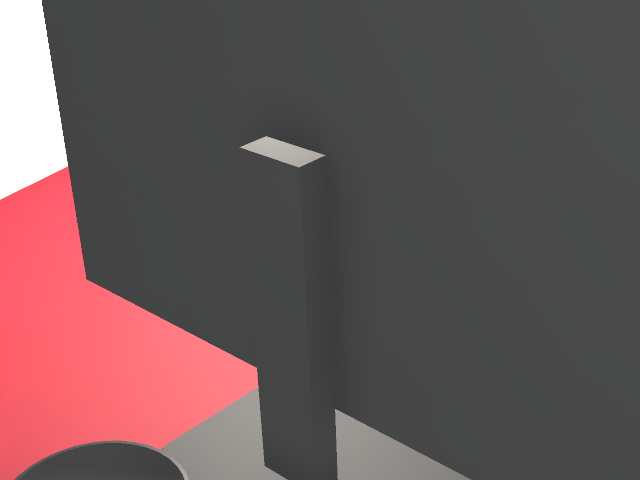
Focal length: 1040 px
The surface at x=346, y=426 farther than the surface at x=429, y=8 by?
a: 0.282 m b: 0.144 m
Answer: a: 0.282 m
From where this photo was taken, how far away is the surface at x=573, y=448?
a: 0.982 m b: 0.626 m
Answer: b: 0.626 m
Find the distance between the surface at x=460, y=165 and the camera.
a: 0.280 m b: 0.606 m c: 0.060 m d: 0.129 m
Answer: b: 0.606 m
How far from the camera would you say the surface at x=630, y=168 is?
a: 0.530 m b: 0.248 m
Answer: a: 0.530 m
What's the camera depth reading for the surface at x=168, y=81?
a: 0.769 m b: 0.394 m
Answer: a: 0.769 m
What's the depth to the surface at x=195, y=285?
a: 0.844 m b: 1.839 m
Answer: a: 0.844 m
how far is it the surface at x=630, y=168 to the surface at x=573, y=448
a: 0.101 m b: 0.188 m c: 0.651 m d: 0.350 m
Answer: b: 0.188 m
